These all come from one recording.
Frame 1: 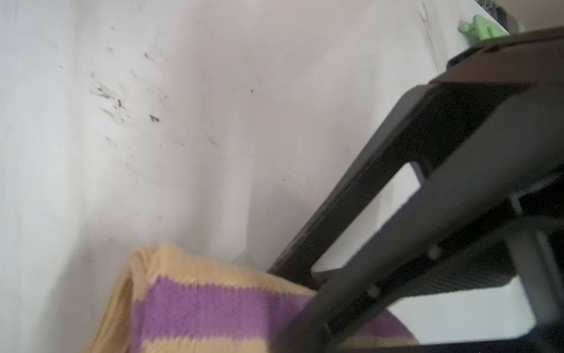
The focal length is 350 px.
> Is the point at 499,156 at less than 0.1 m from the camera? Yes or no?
yes
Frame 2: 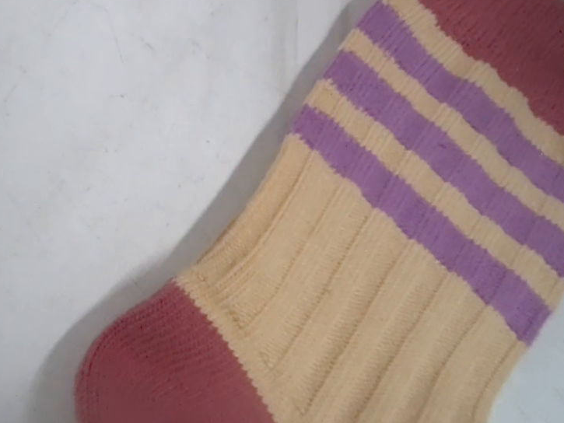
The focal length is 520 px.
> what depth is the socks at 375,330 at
0.157 m
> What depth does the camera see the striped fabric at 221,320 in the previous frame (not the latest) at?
0.084 m
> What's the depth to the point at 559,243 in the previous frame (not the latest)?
0.075 m
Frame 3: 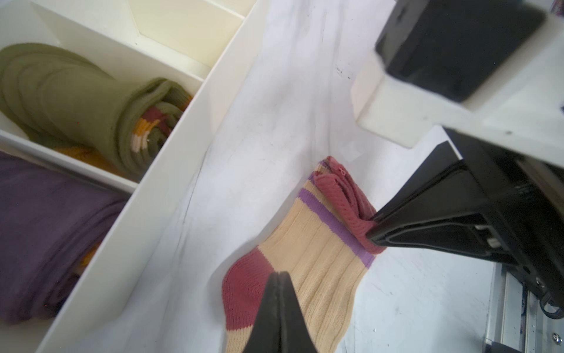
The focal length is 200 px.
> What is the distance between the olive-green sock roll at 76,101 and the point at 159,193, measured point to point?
0.062 m
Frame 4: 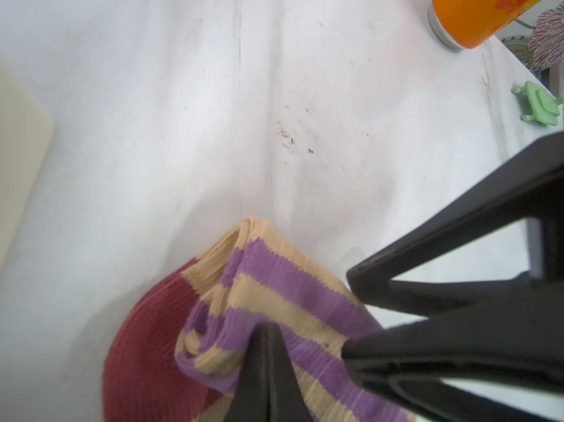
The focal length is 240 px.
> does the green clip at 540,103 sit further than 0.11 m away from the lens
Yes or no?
yes
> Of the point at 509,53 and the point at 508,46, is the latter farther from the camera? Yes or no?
yes
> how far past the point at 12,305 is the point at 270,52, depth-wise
0.068 m
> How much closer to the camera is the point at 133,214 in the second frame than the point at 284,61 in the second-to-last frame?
0.108 m
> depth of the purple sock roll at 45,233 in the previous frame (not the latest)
0.092 m
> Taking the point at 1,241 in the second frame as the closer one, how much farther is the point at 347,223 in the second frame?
0.036 m
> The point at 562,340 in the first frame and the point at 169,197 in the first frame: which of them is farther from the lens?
the point at 169,197 in the first frame
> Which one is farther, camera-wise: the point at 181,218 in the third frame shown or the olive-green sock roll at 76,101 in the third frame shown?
the point at 181,218 in the third frame shown
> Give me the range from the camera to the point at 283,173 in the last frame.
0.134 m
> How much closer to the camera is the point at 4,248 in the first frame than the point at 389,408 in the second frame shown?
0.066 m
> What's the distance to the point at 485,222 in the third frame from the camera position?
0.095 m
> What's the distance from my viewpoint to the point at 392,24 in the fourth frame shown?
0.206 m
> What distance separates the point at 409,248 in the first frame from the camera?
0.075 m
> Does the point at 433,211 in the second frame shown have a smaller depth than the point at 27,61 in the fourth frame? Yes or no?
no
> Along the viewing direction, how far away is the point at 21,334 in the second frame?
0.123 m
